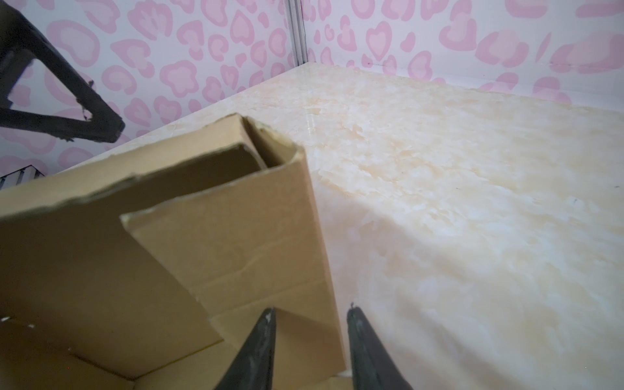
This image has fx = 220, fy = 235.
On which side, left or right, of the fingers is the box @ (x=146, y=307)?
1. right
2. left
2
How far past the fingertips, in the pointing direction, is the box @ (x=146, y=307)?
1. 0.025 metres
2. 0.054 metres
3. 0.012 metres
1
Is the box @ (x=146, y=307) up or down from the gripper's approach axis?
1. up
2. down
2
